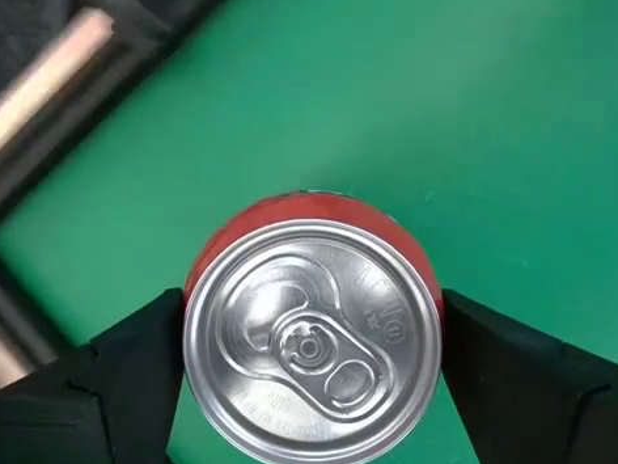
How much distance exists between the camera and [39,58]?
188 millimetres

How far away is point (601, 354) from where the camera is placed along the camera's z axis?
0.212 meters

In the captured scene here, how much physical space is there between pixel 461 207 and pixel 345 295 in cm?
13.7

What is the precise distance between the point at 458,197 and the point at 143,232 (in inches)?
6.07

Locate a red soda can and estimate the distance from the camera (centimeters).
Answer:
(308, 350), 8.7 centimeters

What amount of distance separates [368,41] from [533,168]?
96 mm

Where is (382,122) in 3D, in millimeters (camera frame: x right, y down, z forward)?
(34, -51, 203)

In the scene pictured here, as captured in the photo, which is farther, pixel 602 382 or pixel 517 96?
pixel 517 96

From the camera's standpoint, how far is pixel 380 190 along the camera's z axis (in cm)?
20.6

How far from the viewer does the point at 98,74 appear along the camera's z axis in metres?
0.185

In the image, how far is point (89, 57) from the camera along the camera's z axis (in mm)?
182

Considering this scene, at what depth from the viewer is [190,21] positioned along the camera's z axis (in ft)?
0.630

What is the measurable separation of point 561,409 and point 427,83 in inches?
6.52

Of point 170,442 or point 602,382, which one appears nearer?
point 602,382

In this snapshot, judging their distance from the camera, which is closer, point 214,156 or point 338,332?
point 338,332

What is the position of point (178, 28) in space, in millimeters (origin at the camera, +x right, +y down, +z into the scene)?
(-60, -94, 191)

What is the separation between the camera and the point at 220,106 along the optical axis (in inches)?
7.96

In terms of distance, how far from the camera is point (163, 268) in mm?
208
